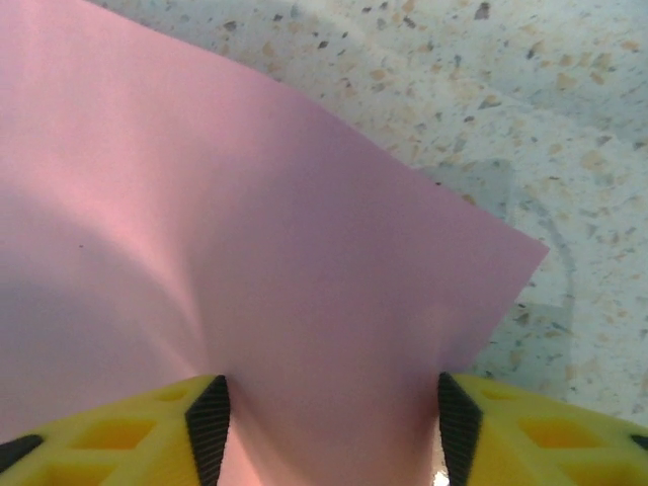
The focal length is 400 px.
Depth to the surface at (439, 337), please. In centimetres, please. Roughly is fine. about 9 centimetres
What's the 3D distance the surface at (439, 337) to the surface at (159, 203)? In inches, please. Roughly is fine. about 3 inches
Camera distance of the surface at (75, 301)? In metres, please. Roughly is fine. about 0.12 metres
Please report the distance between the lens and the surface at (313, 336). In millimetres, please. about 100 millimetres
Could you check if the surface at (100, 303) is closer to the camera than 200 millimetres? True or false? true
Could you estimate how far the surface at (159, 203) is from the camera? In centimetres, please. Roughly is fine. about 11 centimetres
